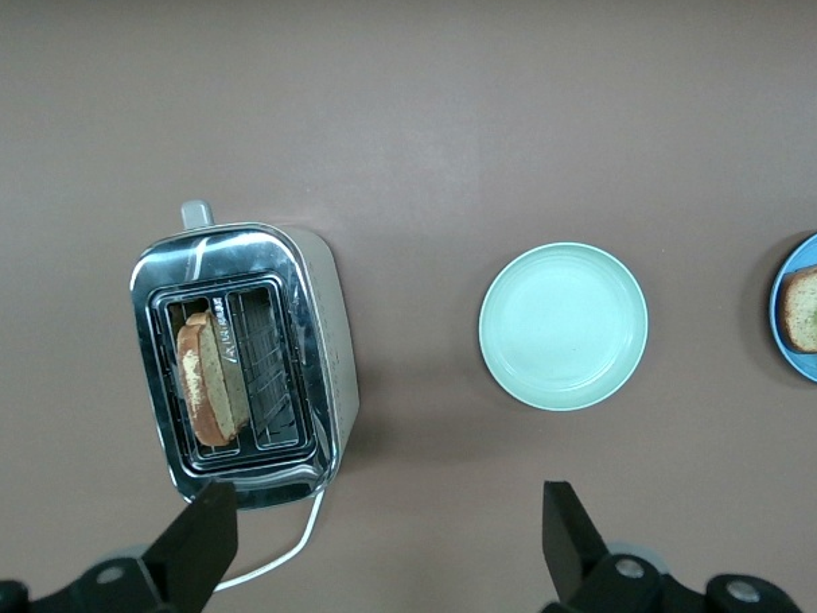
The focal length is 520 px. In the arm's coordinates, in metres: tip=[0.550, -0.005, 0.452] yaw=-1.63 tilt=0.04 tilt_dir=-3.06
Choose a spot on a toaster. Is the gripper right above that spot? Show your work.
Toaster: pixel (265, 279)
Going straight down, the gripper lands at: (413, 299)
Error right in the image ≈ -0.120 m
Error up in the image ≈ 0.044 m
Image right, in the arm's axes = (cos(yaw), sin(yaw)) = (cos(-1.63), sin(-1.63)) = (-0.059, -0.998)
Image up, in the arm's axes = (-sin(yaw), cos(yaw)) = (0.998, -0.059)
Move = error right * image right + error up * image up = -0.120 * (-0.059, -0.998) + 0.044 * (0.998, -0.059) = (0.051, 0.117) m
Target = tip + move = (0.550, -0.005) + (0.051, 0.117) = (0.601, 0.112) m
Length of the move = sqrt(0.051^2 + 0.117^2) = 0.128 m
Lined up (within 0.02 m)? 0.128 >= 0.02, so no
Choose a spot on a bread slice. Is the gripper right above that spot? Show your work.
Bread slice: pixel (218, 404)
Going straight down, the gripper lands at: (413, 299)
Error right in the image ≈ -0.153 m
Error up in the image ≈ -0.052 m
Image right, in the arm's axes = (cos(yaw), sin(yaw)) = (cos(-1.63), sin(-1.63)) = (-0.059, -0.998)
Image up, in the arm's axes = (-sin(yaw), cos(yaw)) = (0.998, -0.059)
Move = error right * image right + error up * image up = -0.153 * (-0.059, -0.998) + (-0.052) * (0.998, -0.059) = (-0.043, 0.156) m
Target = tip + move = (0.550, -0.005) + (-0.043, 0.156) = (0.507, 0.151) m
Length of the move = sqrt((-0.043)^2 + 0.156^2) = 0.162 m
Lined up (within 0.02 m)? 0.162 >= 0.02, so no
